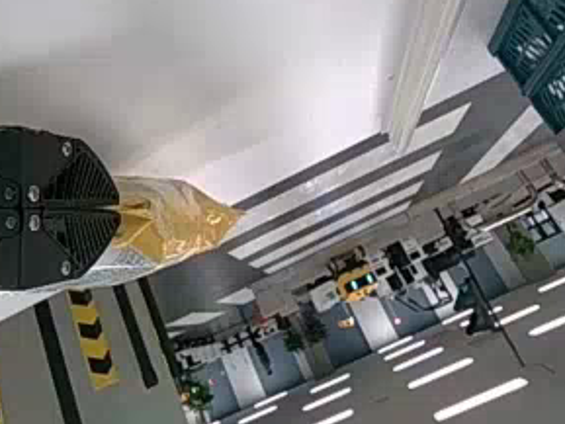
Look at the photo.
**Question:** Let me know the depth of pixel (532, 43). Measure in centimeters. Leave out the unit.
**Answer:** 42

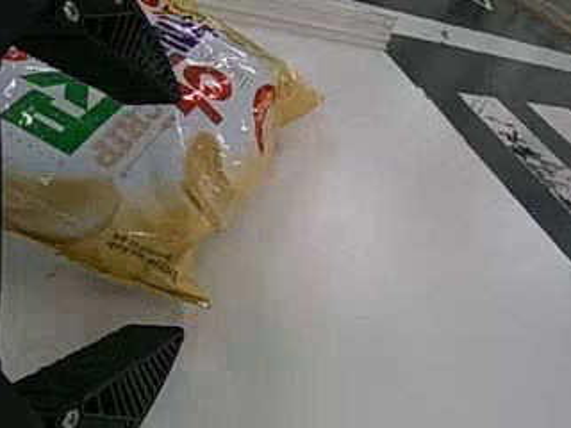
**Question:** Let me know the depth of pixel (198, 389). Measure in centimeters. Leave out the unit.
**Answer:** 19

